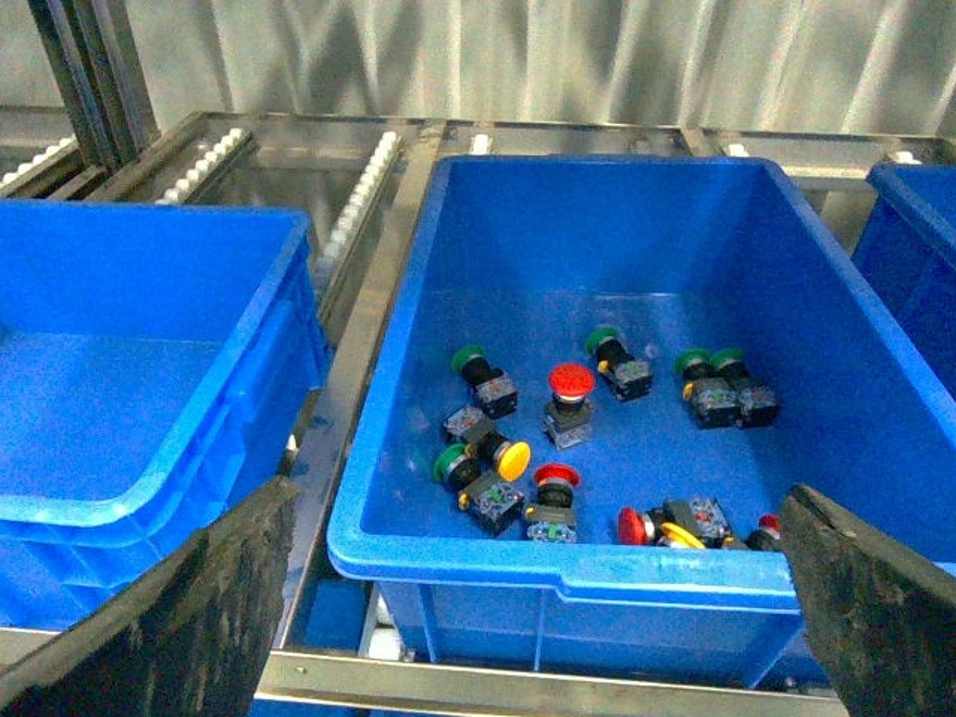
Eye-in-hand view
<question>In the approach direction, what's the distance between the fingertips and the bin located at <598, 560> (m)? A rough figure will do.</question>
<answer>0.12 meters</answer>
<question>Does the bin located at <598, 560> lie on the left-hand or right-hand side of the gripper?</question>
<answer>Right</answer>
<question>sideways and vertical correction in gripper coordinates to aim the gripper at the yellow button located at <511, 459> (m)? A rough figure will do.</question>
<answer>0.02 meters to the right, 0.25 meters down</answer>
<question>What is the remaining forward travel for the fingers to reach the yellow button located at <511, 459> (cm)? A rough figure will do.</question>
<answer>32 centimeters</answer>
